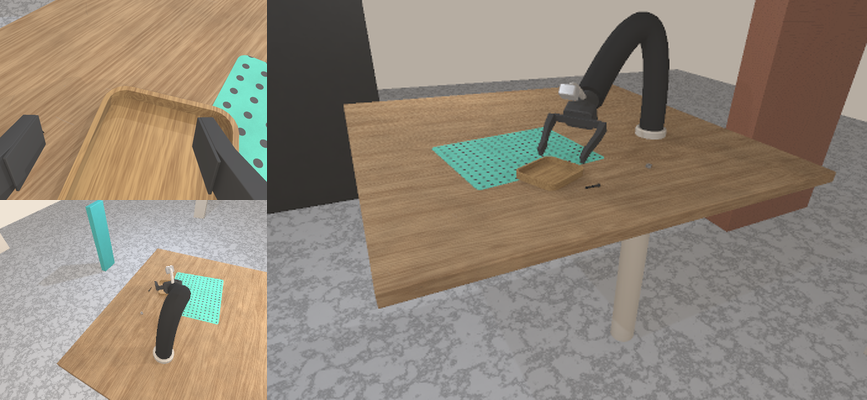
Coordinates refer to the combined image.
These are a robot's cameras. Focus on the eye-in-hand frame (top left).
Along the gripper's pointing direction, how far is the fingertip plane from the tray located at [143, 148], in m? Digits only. 0.031
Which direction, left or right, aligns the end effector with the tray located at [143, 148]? right
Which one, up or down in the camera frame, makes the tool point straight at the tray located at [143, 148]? down
